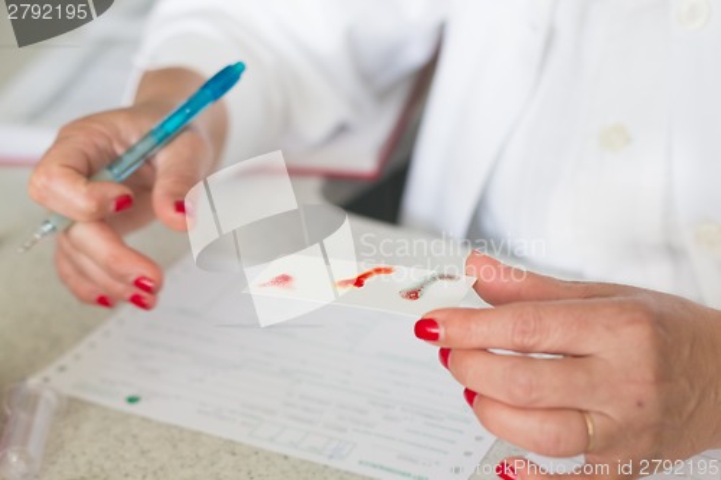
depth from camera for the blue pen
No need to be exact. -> 67 cm
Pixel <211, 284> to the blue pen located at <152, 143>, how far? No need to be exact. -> 9 cm
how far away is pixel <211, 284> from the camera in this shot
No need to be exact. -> 73 cm
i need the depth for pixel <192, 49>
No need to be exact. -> 81 cm
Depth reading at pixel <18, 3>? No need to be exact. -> 60 cm
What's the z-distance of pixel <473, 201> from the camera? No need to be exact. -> 79 cm
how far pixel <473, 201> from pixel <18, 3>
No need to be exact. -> 29 cm
